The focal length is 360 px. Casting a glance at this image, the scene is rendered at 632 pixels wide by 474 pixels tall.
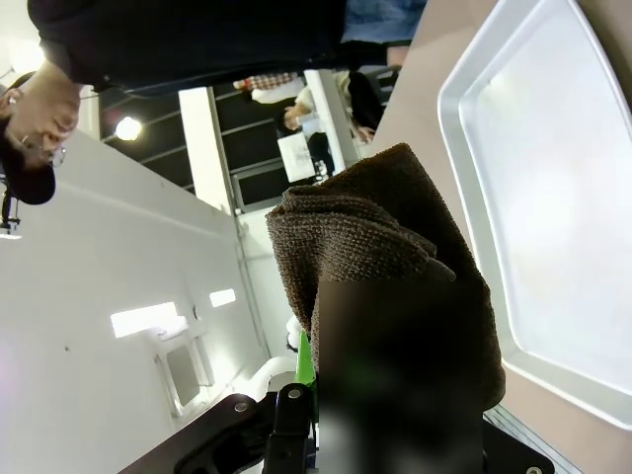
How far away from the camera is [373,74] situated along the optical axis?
8.735ft

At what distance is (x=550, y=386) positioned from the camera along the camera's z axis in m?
0.291

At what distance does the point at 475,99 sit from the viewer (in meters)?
0.373

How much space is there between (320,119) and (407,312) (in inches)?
85.94

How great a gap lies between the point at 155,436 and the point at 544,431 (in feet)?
8.883

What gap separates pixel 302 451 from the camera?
0.075 m

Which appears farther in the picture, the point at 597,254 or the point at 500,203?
the point at 500,203

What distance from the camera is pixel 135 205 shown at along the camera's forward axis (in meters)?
2.988

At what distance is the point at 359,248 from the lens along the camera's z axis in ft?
0.374

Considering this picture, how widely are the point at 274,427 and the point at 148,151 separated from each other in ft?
20.690

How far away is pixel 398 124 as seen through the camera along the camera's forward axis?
71.3 centimetres

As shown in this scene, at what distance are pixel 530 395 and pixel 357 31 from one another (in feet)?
2.211

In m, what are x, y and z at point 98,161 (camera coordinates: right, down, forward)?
(-1.755, -0.667, 2.493)

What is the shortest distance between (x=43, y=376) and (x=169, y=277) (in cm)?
190.3

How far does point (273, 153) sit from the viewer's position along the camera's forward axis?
5978 millimetres

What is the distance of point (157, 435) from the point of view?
228.5 centimetres

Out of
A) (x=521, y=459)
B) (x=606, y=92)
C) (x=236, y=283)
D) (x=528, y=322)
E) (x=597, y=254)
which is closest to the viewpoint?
(x=521, y=459)

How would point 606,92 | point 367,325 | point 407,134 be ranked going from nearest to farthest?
point 367,325
point 606,92
point 407,134

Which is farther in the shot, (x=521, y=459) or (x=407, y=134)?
(x=407, y=134)

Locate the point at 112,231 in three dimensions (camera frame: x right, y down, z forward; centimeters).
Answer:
(-160.4, -9.9, 253.3)

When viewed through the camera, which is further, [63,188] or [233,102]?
[233,102]

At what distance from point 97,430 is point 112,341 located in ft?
2.166

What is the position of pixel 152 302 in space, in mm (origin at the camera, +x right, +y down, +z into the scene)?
(-1407, 506, 2871)
